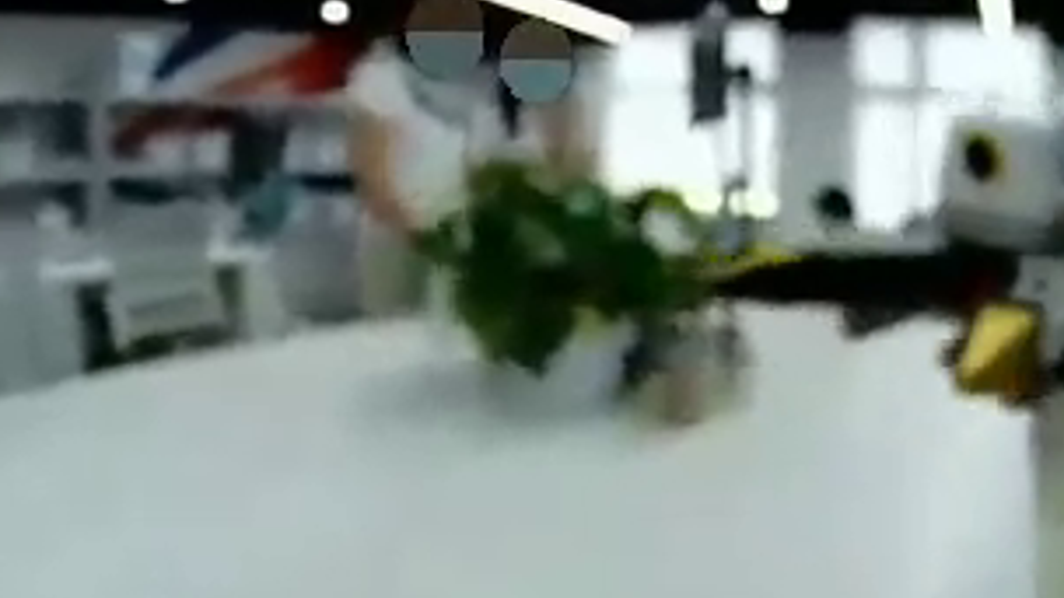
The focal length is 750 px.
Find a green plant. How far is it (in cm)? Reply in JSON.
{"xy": [540, 253], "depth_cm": 77.1}
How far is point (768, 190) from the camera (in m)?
5.487
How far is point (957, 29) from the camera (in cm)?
414.5
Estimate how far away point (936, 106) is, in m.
4.418
